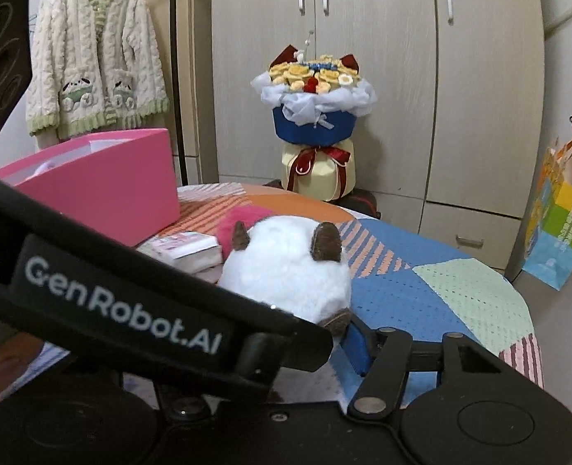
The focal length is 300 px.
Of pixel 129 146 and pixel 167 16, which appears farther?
pixel 167 16

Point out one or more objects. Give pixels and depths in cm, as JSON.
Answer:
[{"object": "plush toy", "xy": [287, 274], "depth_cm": 12.1}, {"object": "pink box", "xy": [109, 187], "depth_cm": 26.2}, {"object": "bouquet", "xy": [315, 121], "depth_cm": 64.0}]

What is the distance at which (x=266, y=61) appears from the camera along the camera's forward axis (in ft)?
2.831

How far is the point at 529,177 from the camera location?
28.19 inches

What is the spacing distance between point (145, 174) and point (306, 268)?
250mm

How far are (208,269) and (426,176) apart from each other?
805 mm

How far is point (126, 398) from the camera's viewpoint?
0.052 meters

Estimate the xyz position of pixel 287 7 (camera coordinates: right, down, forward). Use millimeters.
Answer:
(10, -692, 760)

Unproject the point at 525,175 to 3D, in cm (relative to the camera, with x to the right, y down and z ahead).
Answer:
(73.5, -18.5, 71.8)

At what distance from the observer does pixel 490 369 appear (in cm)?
6.5

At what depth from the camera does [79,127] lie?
2.742ft

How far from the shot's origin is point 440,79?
71.4 centimetres

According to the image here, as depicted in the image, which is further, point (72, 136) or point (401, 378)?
point (72, 136)

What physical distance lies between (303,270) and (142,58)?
47.35 inches

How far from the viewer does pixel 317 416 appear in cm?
5.4

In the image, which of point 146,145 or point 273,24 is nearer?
point 146,145

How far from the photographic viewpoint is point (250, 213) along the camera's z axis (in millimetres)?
261

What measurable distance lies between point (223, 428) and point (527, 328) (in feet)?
0.925
